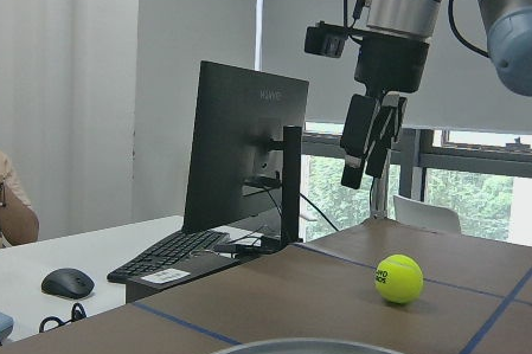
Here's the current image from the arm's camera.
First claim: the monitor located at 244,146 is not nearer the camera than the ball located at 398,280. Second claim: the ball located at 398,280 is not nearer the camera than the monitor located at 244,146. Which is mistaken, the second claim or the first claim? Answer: the second claim
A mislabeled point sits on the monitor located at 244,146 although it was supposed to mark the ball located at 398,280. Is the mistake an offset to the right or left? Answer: left
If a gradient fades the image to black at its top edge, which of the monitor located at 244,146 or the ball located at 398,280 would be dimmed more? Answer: the monitor
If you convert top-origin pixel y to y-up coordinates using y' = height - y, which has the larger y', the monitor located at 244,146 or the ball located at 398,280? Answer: the monitor
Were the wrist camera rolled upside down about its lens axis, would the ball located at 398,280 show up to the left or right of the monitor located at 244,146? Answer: left
